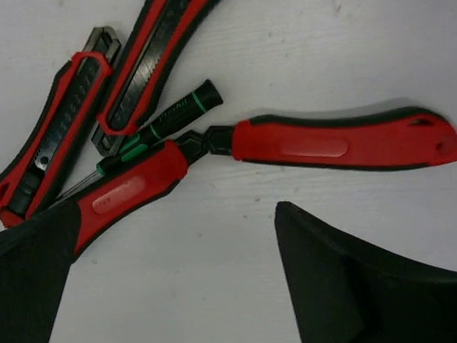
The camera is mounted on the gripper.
From the camera's perspective, if the gripper moves sideways to knock the red-handled cutters at (345, 142) aside, is the gripper side closest to the red-handled cutters at (345, 142) its left or right?

right

To drag the red-handled cutters at (345, 142) toward the middle of the image, which side of it do you hold, left or right?

left

